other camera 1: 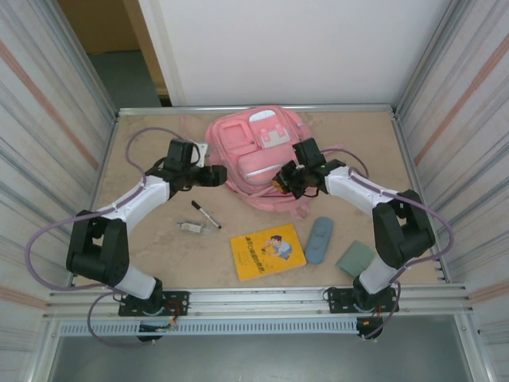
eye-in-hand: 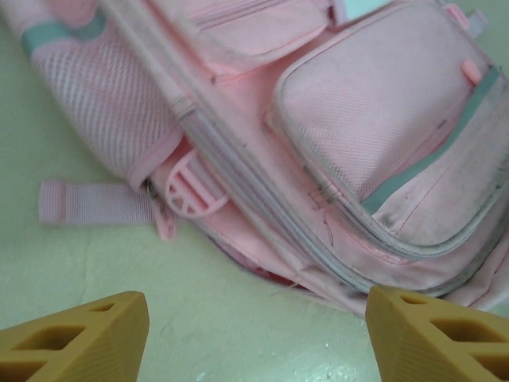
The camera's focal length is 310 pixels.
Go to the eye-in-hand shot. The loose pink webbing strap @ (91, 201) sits 0.189 m from the camera.
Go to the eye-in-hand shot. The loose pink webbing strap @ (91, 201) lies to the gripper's left.
